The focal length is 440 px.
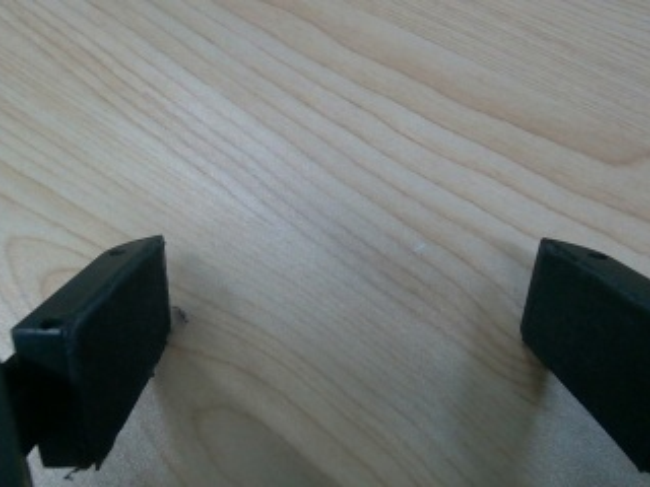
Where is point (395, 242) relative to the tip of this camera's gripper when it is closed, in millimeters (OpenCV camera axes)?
(15, -7, 2)

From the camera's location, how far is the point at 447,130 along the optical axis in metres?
0.13

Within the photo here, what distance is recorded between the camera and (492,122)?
0.13 meters

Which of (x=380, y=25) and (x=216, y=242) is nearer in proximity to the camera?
(x=216, y=242)

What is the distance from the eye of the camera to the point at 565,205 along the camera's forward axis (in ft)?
0.40

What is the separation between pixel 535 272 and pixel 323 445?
5.7cm

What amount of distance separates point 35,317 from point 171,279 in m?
0.05

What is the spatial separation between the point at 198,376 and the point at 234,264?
0.092 feet

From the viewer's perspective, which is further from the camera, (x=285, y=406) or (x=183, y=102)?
(x=183, y=102)

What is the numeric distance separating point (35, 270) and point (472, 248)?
0.11m

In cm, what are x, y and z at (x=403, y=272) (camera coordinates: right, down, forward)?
(1.9, 0.7, 11.1)

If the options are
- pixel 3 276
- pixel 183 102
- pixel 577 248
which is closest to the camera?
pixel 577 248

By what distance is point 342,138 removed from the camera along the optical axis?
0.423 ft

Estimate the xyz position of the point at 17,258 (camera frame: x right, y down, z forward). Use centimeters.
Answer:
(-7.9, 0.4, 10.8)

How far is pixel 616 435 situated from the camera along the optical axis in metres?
0.07

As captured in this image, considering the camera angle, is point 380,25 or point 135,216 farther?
point 380,25

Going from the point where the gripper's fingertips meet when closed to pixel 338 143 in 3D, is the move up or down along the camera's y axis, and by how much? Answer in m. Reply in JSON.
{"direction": "up", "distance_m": 0.036}

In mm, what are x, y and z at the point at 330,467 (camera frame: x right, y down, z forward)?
(1, 48, 93)

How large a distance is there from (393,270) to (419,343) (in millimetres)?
19

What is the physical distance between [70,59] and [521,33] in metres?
0.15

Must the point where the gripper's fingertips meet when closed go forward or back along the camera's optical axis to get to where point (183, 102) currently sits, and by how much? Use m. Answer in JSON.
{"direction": "forward", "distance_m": 0.020}

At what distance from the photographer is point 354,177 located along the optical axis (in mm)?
123

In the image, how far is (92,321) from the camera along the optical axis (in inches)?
2.45

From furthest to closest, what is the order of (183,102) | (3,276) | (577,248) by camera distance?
1. (183,102)
2. (3,276)
3. (577,248)

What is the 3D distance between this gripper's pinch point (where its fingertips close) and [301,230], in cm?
1.4

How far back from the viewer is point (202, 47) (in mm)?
144

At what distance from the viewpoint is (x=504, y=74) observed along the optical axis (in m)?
0.14
